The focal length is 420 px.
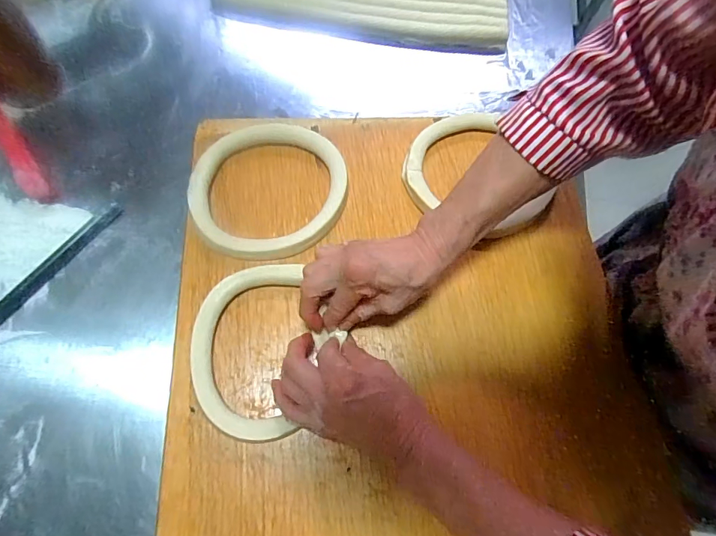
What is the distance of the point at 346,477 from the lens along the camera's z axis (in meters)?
0.371

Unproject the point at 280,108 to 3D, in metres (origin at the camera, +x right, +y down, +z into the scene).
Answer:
(-0.096, -0.196, 0.521)

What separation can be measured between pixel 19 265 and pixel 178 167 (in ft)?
0.618

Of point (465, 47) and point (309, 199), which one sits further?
point (465, 47)

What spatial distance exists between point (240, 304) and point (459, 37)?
453 mm

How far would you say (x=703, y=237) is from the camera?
0.728 ft

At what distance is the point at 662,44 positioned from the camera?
26.7cm

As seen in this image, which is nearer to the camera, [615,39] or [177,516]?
[615,39]

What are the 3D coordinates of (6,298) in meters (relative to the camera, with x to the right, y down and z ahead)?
(-0.350, 0.030, 0.421)

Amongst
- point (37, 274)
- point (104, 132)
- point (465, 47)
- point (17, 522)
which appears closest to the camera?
point (17, 522)

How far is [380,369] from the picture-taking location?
13.76 inches

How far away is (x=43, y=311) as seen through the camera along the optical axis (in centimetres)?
42.0

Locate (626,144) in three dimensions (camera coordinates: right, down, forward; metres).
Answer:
(0.207, -0.096, 0.326)

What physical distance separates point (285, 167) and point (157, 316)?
0.212m

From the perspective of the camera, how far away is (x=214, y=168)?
0.462m

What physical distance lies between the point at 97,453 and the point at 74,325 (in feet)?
0.414

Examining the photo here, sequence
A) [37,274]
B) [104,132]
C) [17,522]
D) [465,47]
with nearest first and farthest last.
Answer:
[17,522] < [37,274] < [104,132] < [465,47]

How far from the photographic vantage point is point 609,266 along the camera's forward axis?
44.8 centimetres

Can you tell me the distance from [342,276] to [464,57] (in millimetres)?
403

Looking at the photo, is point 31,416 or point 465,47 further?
point 465,47

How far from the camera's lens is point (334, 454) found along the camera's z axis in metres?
0.378

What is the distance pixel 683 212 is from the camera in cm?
25.6

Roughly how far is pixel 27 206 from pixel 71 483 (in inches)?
11.49
